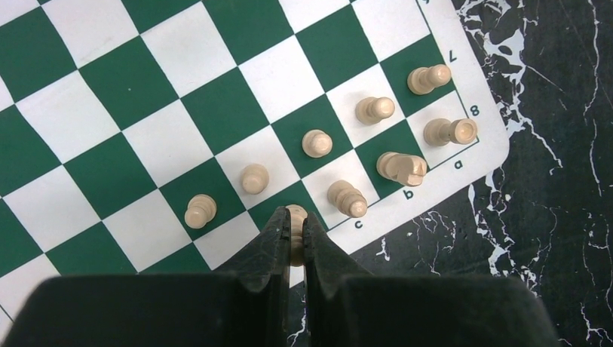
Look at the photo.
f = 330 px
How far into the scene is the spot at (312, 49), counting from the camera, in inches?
Around 7.4 inches
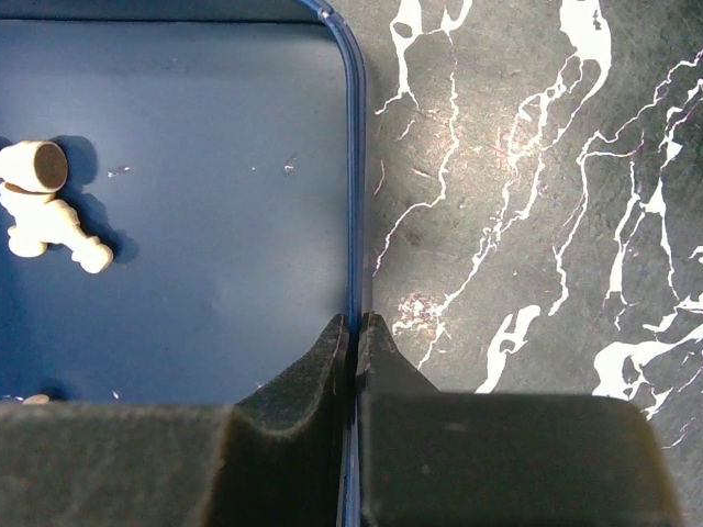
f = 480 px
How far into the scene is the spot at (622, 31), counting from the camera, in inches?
Around 6.3 inches
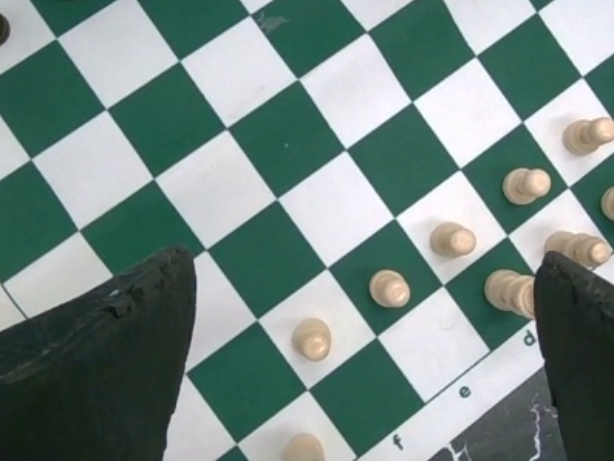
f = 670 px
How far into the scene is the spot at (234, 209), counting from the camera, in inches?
Around 11.5 inches
